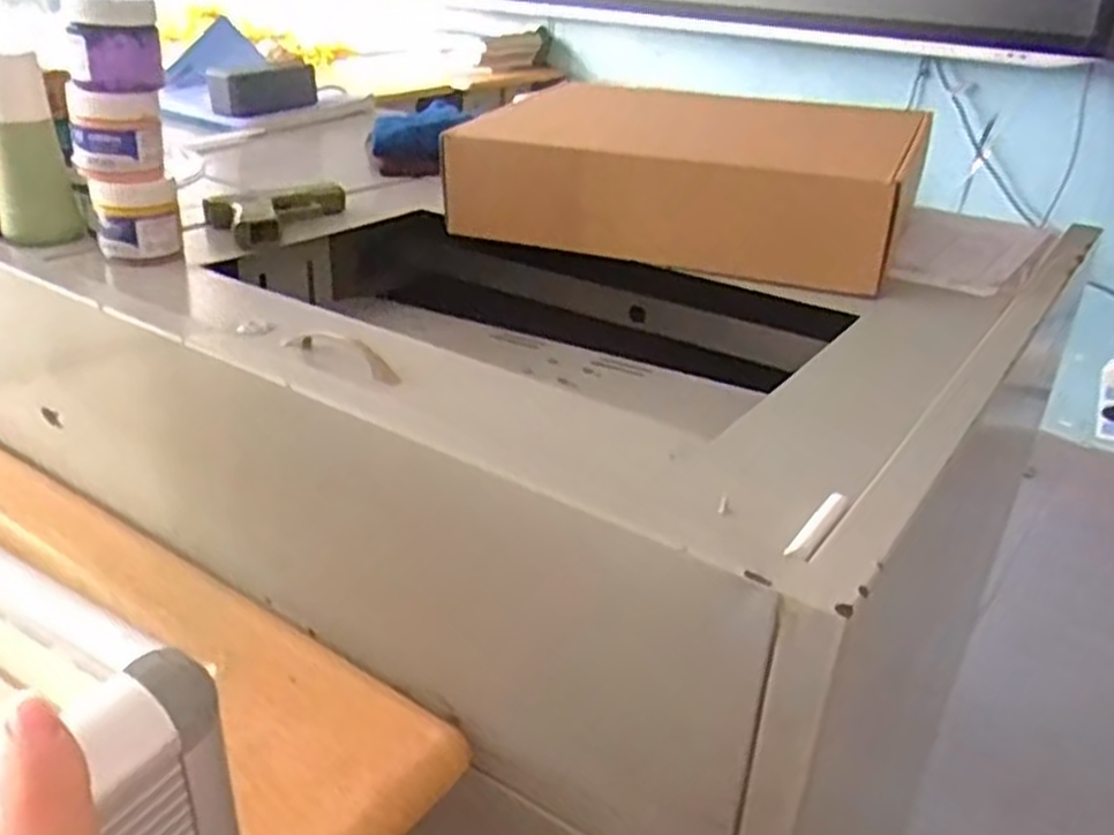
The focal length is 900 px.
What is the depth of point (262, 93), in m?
1.052
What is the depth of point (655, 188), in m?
0.720
